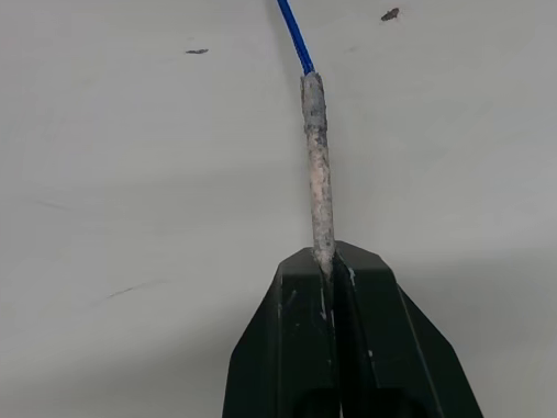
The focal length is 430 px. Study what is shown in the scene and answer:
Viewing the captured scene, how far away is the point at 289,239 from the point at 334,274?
0.023 metres

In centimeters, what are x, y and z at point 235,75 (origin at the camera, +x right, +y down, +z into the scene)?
(-1.2, -3.8, 12.3)

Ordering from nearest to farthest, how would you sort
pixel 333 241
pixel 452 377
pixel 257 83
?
pixel 452 377 → pixel 333 241 → pixel 257 83

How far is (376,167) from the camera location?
11.6 centimetres

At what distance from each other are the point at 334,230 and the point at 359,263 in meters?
0.029

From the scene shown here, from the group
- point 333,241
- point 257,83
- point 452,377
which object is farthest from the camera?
point 257,83

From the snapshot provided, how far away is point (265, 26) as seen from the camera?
129 mm

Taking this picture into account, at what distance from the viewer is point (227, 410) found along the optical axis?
0.059 m

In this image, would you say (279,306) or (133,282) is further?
(133,282)

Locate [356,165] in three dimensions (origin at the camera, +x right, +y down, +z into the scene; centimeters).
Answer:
(2.1, -1.2, 11.5)

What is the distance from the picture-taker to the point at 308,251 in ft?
0.315

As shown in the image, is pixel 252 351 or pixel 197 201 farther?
pixel 197 201

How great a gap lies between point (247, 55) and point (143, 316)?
7.7cm

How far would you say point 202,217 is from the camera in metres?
0.109

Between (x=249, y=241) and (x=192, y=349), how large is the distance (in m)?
0.029

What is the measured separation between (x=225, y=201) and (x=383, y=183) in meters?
0.042

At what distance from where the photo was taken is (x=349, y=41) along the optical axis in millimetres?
130

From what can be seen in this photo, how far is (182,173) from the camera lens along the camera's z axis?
0.112 metres

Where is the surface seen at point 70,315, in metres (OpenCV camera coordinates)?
(-0.048, 0.025, 0.099)

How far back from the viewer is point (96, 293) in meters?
0.101

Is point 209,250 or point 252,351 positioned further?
point 209,250

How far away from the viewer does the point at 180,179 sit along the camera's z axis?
0.367 ft
